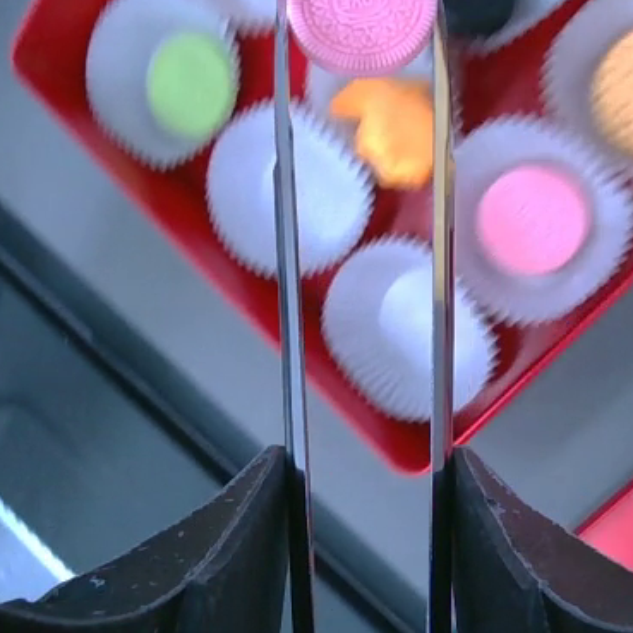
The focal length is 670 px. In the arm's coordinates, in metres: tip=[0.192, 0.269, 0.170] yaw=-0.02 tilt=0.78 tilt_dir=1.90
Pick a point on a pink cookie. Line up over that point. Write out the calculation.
Pink cookie: pixel (362, 6)
Going straight down, the gripper lands at: (476, 375)
Gap right in the image ≈ 0.003 m
Gap up in the image ≈ 0.090 m
Image right, in the arm's axes = (cos(yaw), sin(yaw)) = (cos(-0.02), sin(-0.02)) = (1.000, -0.020)
Image up, in the arm's axes = (-sin(yaw), cos(yaw)) = (0.020, 1.000)
Move = gap right × image right + gap up × image up = 0.003 × (1.000, -0.020) + 0.090 × (0.020, 1.000) = (0.005, 0.090) m
Target = tip + move = (0.192, 0.269) + (0.005, 0.090) = (0.197, 0.359) m
Distance to move = √(0.005² + 0.090²) = 0.090 m
Already lined up (within 0.02 m)? 0.090 ≥ 0.02, so no
